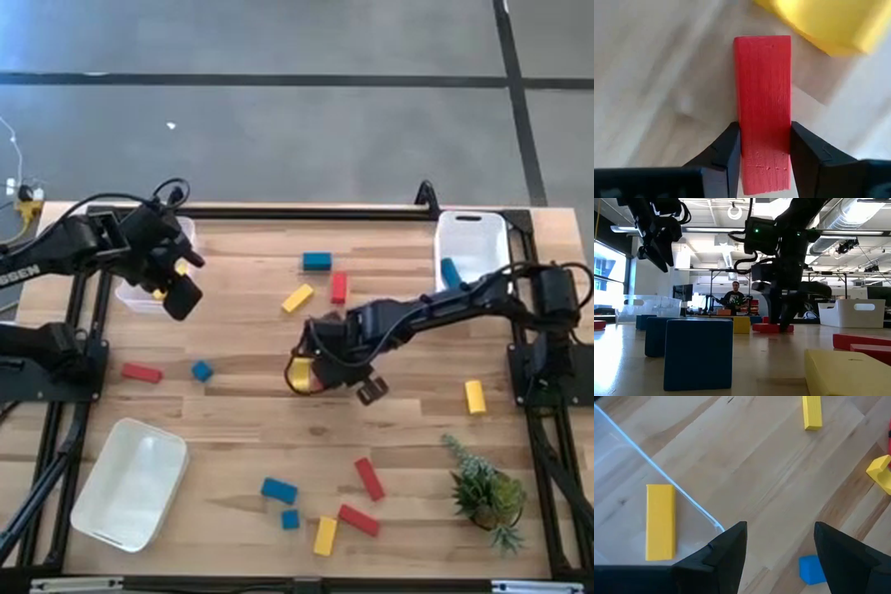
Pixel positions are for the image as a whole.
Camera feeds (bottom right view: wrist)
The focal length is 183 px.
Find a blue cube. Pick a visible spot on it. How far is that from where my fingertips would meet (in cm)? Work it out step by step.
Where the fingertips would meet: pixel (784, 531), depth ≈ 11.0 cm
Blue cube: pixel (812, 569), depth ≈ 25.0 cm
Forward = object depth - fingertip depth = 25.0 - 11.0 = 14.0 cm
Right of the fingertips ≈ 5.2 cm
Down from the fingertips ≈ 7.7 cm
Straight-line distance = √(forward² + right² + down²) = √(14.0² + 5.2² + 7.7²) = 16.8 cm
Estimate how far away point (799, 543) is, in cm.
27.4
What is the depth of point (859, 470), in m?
0.305
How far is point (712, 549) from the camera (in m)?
0.070
